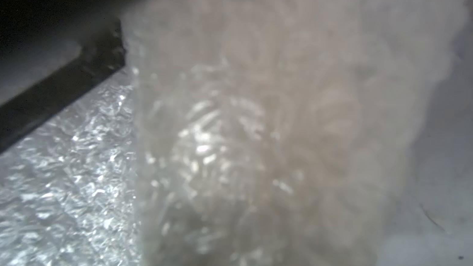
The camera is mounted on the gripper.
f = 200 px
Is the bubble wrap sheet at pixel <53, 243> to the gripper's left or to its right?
Left
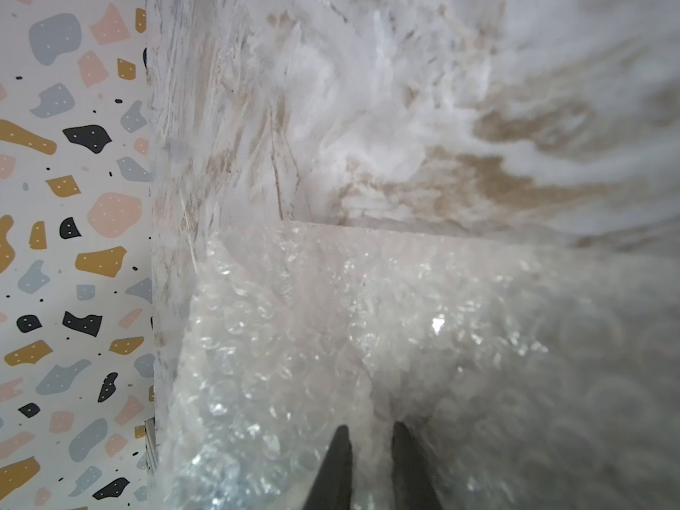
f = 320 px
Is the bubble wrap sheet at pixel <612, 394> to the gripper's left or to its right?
Right
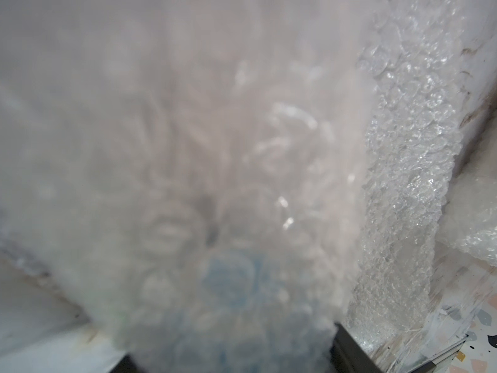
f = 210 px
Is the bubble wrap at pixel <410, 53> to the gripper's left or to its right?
Right
